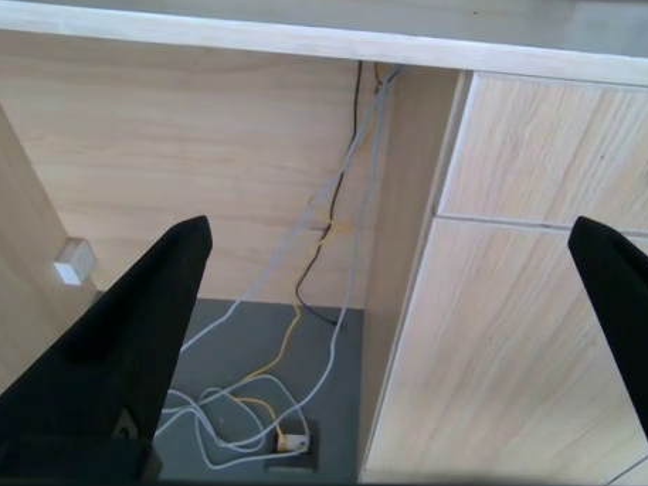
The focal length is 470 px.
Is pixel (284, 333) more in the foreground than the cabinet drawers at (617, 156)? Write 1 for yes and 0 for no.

0

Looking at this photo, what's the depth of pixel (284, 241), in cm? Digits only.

115.8

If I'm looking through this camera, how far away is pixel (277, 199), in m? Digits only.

1.063

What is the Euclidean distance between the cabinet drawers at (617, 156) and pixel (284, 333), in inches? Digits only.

41.5

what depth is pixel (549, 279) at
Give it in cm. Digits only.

40.6

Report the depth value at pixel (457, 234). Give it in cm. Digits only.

37.4

